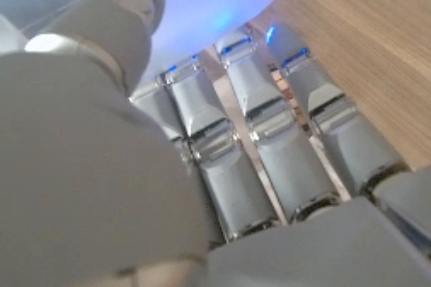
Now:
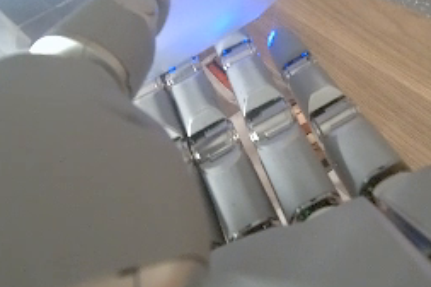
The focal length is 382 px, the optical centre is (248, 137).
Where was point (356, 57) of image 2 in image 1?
[342, 20]
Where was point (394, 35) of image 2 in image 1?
out of view
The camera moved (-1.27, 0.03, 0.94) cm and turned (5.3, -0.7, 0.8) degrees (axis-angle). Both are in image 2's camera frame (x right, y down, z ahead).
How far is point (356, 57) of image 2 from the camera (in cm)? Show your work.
Match in image 1: (342, 20)
Lens distortion: small, but non-square pixels can throw off triangulation
Depth ≈ 45.3 cm
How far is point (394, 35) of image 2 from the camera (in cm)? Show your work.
Match in image 1: out of view, so can't triangulate
Depth ≈ 37.5 cm
